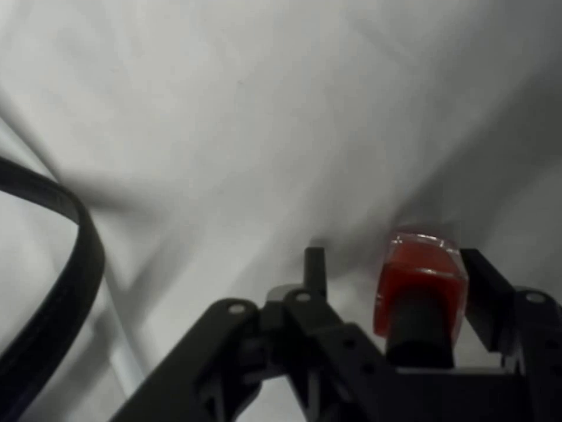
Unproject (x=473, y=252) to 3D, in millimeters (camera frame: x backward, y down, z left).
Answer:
(-154, 15, -71)

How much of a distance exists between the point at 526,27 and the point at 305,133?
8.8cm

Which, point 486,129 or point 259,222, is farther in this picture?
point 259,222

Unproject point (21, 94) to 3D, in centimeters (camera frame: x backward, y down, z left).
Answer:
(-18.4, -4.8, 10.5)

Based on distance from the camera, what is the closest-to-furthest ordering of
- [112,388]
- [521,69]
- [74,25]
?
[521,69] → [74,25] → [112,388]

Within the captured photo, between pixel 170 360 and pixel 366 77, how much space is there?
11.9cm

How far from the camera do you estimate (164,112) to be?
17.7cm

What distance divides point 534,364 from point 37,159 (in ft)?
0.632

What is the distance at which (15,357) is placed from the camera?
13.0cm

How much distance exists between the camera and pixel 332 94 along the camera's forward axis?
0.164 m

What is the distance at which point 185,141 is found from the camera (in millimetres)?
178

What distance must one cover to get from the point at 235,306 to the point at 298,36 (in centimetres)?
10.3

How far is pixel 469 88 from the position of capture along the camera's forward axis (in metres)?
0.156

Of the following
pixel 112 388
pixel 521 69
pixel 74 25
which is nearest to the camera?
pixel 521 69

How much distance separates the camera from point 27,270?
0.202 m

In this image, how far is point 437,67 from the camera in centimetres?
15.6

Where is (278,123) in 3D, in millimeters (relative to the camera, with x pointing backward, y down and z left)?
(-170, -35, 1)

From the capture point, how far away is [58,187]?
0.608 feet

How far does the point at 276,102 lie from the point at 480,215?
92mm

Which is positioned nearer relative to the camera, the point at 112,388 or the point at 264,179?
the point at 264,179

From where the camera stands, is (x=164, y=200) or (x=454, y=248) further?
(x=164, y=200)

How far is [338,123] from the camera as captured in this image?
0.547ft

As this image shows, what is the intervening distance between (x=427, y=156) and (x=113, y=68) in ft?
0.421
